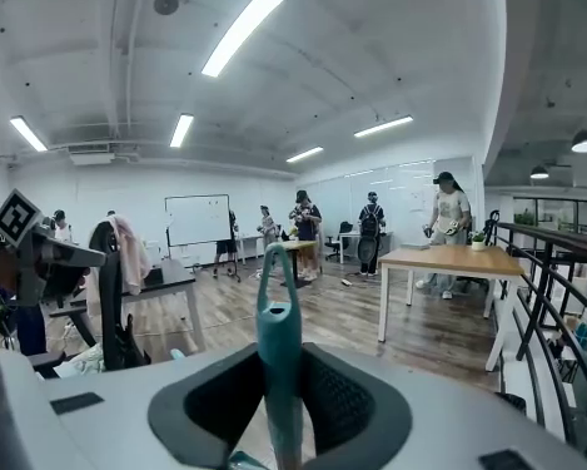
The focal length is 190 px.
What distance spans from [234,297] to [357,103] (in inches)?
183.25

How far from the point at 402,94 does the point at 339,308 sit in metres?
4.241

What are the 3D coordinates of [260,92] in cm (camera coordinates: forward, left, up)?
(332.0, 62.3, 288.3)

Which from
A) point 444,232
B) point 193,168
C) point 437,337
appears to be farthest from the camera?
point 193,168

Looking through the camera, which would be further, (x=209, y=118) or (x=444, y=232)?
(x=209, y=118)

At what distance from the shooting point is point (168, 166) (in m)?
4.187

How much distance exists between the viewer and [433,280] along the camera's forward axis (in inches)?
95.01

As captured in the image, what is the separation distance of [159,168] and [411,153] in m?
6.072

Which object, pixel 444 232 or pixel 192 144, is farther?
pixel 192 144

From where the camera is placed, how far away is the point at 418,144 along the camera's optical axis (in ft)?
12.229

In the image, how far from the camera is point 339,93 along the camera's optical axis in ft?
11.436

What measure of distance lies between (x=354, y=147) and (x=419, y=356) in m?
5.089

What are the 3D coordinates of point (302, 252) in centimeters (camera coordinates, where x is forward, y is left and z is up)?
(344.2, -16.2, -32.0)

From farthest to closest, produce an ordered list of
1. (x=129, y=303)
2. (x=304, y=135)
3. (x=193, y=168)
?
(x=304, y=135), (x=193, y=168), (x=129, y=303)

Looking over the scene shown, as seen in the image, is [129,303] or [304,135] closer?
[129,303]

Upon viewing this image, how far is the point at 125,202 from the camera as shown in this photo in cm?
352.7

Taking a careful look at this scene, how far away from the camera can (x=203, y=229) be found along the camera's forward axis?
3.402 m

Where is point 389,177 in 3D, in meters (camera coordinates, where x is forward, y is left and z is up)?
(4.330, -2.362, 1.439)

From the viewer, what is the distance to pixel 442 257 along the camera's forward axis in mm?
1226

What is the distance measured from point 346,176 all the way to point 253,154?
107.34 inches

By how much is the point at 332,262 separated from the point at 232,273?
2435mm

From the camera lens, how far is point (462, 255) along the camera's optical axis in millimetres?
1236

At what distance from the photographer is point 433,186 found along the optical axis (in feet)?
11.883
